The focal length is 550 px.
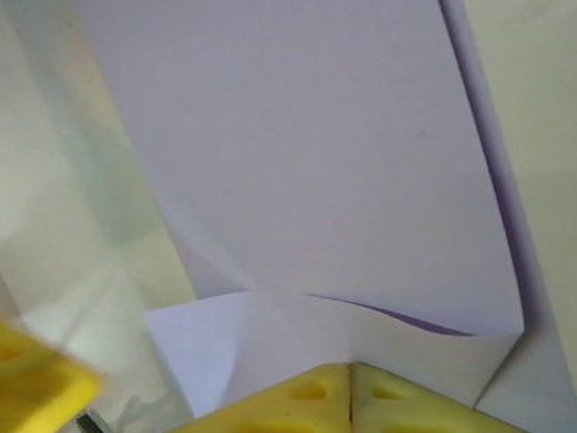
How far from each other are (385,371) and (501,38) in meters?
0.056

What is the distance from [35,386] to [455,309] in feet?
0.315

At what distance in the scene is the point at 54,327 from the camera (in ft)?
1.538

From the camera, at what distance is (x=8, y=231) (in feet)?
1.467

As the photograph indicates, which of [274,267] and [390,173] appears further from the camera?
[274,267]

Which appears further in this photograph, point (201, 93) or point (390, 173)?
point (201, 93)

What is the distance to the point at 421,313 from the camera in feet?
0.248

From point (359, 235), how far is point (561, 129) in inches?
1.49

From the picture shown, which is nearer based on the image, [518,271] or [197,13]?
[518,271]

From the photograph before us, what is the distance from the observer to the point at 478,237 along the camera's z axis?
62mm

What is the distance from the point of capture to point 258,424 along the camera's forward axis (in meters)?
0.073

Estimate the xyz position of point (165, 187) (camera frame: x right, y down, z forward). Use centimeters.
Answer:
(-2.8, -0.7, 13.0)

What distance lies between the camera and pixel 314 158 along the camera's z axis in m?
0.082

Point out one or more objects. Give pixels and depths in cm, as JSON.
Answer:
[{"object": "partly folded lilac sheet", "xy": [292, 115], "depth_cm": 8.3}]

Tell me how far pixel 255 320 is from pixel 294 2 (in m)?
0.069

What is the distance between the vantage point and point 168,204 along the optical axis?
0.437ft

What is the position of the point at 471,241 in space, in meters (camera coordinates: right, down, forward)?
(0.022, 0.003, 0.063)

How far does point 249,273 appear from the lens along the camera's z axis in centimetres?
11.3
